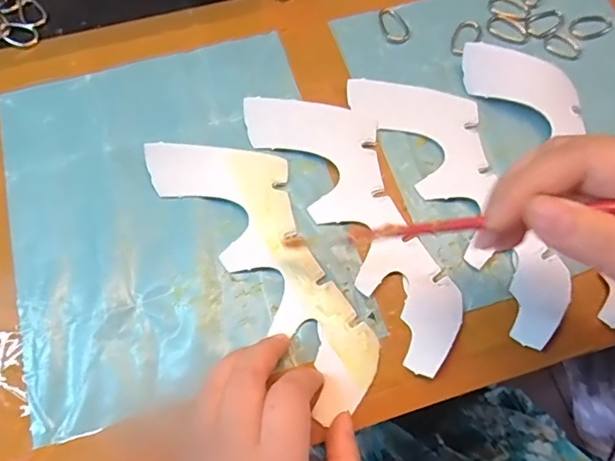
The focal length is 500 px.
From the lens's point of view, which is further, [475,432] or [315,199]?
[475,432]

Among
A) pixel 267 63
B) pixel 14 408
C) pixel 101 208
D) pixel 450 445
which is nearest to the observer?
pixel 14 408

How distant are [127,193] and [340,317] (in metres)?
0.166

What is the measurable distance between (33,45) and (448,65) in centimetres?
31.8

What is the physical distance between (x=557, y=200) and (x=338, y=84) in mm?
216

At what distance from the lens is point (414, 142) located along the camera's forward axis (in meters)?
0.354

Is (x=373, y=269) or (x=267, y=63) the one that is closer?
(x=373, y=269)

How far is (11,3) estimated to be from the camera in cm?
40.0

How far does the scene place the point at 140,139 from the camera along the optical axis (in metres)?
0.355

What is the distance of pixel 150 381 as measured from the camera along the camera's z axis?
0.294 m

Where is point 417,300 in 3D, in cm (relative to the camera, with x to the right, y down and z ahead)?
(6.9, 4.4, 31.0)

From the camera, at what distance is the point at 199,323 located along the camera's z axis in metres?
0.307

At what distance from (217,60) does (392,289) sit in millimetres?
217

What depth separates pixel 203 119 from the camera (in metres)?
0.362

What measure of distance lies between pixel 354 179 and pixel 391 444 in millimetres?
292

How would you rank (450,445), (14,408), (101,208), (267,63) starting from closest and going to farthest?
(14,408) < (101,208) < (267,63) < (450,445)

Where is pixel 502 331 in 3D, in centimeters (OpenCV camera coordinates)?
(12.0, 6.2, 30.6)

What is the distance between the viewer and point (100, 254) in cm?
32.4

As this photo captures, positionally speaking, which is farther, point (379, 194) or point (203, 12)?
point (203, 12)

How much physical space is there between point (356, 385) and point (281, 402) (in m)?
0.062

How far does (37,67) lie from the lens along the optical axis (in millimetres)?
378

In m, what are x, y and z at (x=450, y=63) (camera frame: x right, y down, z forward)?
(0.109, -0.128, 0.378)

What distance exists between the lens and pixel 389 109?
0.358 m
